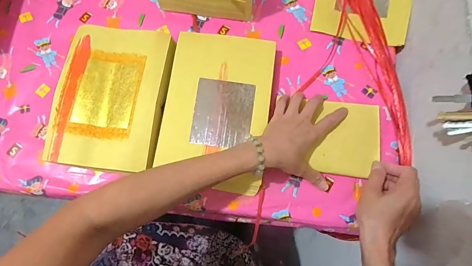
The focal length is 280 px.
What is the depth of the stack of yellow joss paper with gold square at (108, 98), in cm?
45.6
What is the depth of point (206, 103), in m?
0.44
